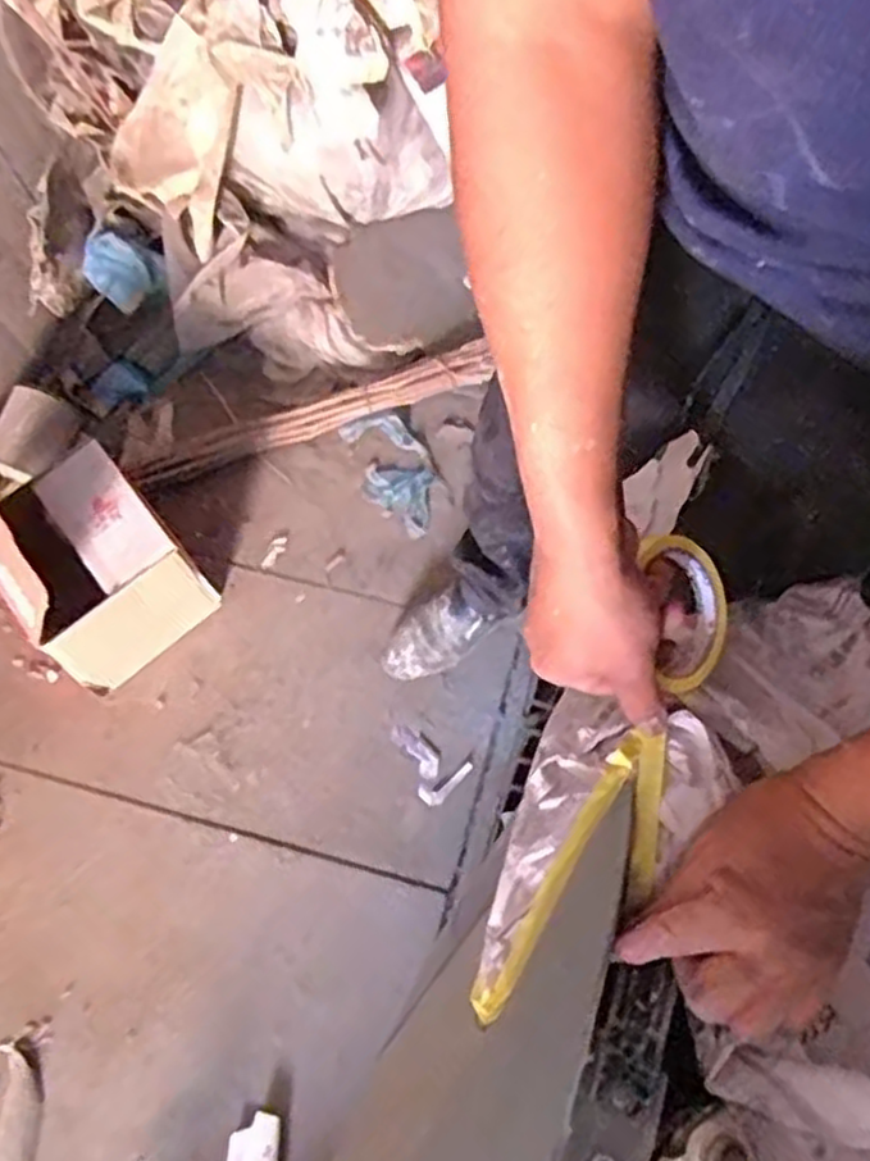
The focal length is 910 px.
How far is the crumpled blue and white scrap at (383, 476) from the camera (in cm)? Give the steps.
Endpoints: (371, 416), (423, 536)
True size ≈ 20.7 cm
Size in pixels = √((423 − 371)² + (536 − 416)²) = 131 px
Distance = focal length × true size ÷ size in pixels = 910 × 20.7 ÷ 131 = 143.8 cm
